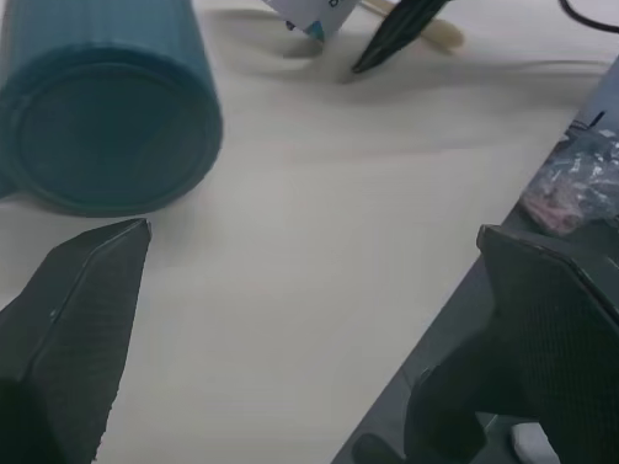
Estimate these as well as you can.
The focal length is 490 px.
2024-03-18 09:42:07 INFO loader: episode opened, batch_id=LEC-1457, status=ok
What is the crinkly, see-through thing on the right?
It is a clear plastic bag or wrapper with something pinkish inside.
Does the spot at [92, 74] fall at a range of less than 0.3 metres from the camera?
yep
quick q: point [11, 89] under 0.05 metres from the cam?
nope
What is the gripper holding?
The gripper isn't holding anything; its jaws are open and empty.
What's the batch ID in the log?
LEC-1457
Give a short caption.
Open gripper above a cluttered white table
